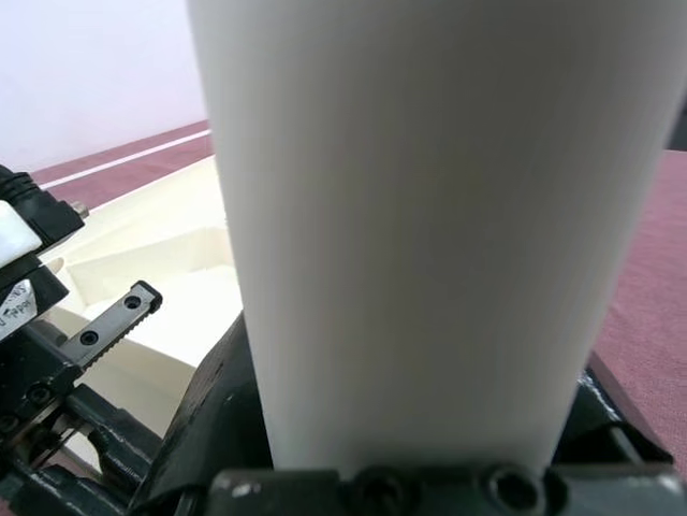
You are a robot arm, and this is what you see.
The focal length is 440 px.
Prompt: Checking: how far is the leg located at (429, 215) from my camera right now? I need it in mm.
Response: 49 mm.

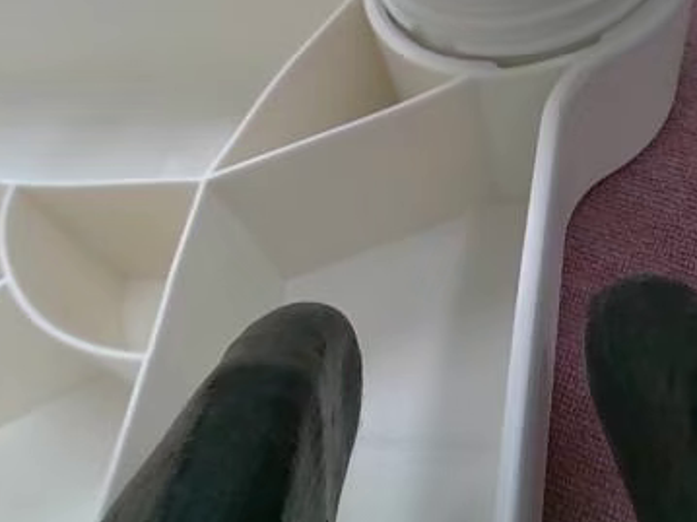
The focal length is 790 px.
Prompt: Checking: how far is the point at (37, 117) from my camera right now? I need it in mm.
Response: 214 mm.

